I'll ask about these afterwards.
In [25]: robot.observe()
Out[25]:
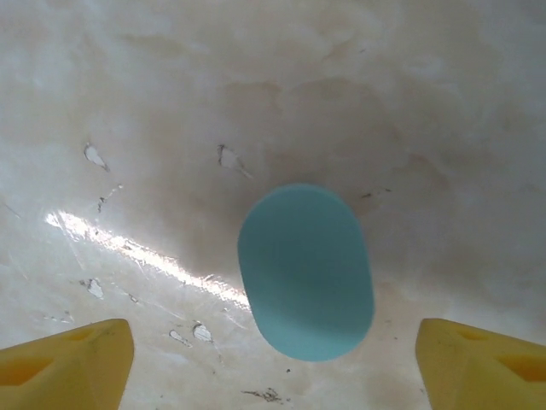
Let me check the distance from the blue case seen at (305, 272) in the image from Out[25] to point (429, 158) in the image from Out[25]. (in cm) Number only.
6.1
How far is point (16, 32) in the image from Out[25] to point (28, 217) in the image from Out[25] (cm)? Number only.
6.8
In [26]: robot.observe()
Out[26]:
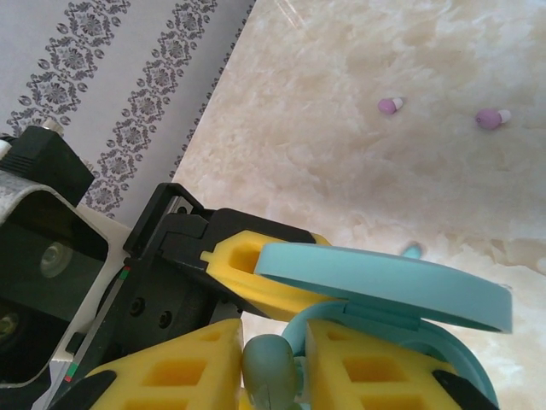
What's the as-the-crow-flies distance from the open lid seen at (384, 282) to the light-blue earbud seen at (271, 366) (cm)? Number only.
4.0
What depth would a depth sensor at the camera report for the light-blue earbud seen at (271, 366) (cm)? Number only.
8.5
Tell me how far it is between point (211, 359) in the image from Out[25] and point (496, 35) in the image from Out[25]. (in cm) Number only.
16.0
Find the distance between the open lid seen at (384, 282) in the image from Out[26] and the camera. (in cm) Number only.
6.4
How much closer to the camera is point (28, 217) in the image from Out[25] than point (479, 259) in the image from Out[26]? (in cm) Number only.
15.8
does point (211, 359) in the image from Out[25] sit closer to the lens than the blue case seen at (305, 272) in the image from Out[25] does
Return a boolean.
false
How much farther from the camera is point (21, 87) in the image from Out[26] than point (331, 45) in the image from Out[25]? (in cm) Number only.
36.1
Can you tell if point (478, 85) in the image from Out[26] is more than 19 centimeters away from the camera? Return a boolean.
true
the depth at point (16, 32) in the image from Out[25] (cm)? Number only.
11.9
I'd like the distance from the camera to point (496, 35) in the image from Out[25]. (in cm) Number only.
11.0
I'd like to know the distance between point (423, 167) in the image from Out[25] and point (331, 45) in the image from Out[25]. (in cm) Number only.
5.4
